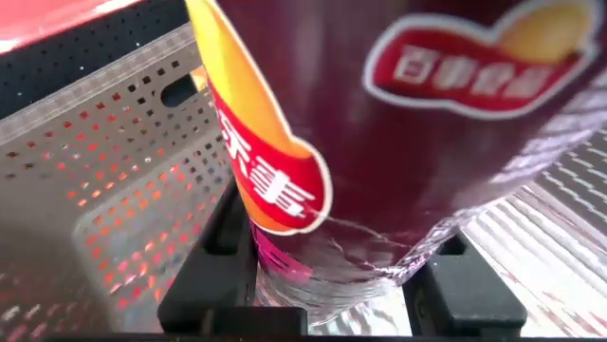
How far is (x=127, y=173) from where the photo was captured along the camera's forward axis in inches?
9.63

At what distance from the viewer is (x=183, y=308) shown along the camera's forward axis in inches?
2.71

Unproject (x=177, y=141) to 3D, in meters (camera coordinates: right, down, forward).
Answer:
(-0.103, -0.026, 0.255)

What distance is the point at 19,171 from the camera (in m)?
0.202

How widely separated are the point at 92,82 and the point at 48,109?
1.24 inches

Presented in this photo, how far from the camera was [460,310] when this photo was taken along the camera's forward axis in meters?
0.071

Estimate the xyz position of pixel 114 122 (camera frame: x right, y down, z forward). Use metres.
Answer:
(-0.136, -0.036, 0.222)

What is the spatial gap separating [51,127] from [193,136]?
93 mm

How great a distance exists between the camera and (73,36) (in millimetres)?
202

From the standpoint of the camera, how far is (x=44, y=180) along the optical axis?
0.210m

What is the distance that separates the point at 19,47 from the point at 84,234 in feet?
0.447

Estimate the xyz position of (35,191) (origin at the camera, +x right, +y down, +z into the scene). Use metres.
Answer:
(-0.181, 0.013, 0.208)

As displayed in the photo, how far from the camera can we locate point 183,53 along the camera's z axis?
0.228 metres

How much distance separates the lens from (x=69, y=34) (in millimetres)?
199

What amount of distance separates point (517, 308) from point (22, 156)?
0.887 ft

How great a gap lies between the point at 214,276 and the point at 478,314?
61 millimetres

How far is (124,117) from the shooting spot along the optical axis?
225mm

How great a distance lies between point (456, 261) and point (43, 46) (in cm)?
25.7
